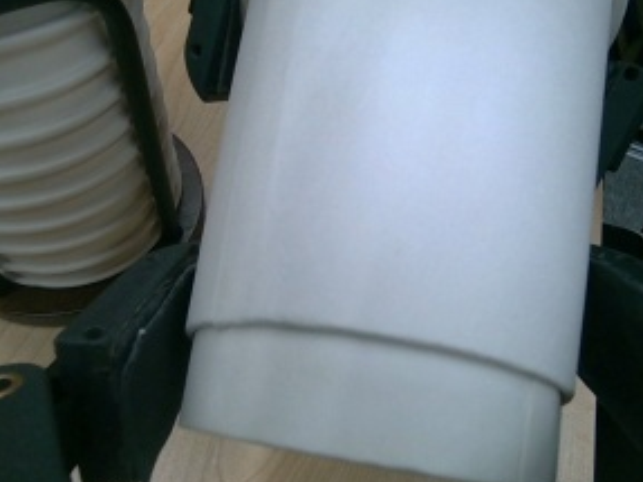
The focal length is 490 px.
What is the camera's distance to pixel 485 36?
2.56 inches

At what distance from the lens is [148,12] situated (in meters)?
0.29

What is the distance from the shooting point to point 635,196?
1103 millimetres

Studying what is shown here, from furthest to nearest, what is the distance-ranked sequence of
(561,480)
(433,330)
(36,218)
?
1. (561,480)
2. (36,218)
3. (433,330)

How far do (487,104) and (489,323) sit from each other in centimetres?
2.9

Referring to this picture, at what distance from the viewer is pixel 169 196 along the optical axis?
17.7 cm

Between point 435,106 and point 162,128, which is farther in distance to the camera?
point 162,128

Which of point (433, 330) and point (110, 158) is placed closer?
point (433, 330)

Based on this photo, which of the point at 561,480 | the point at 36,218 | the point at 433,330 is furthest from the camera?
the point at 561,480

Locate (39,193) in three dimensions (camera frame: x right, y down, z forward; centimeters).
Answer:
(-8.1, -1.4, 14.1)

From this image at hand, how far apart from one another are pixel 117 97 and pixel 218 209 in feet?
0.27

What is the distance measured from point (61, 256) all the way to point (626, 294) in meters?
0.17

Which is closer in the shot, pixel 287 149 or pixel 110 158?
pixel 287 149

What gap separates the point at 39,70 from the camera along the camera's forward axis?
0.374 ft

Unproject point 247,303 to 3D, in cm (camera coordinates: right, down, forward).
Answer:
(-1.0, 0.8, 6.4)

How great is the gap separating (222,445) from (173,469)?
1.8cm

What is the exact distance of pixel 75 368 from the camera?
0.07 metres

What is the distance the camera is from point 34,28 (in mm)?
106

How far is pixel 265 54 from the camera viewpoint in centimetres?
7.1

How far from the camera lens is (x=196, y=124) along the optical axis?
0.819 feet

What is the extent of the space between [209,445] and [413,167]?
0.479 ft

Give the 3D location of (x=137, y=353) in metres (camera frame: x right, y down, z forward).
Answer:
(-0.026, 0.016, 0.068)

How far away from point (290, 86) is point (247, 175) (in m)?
0.01
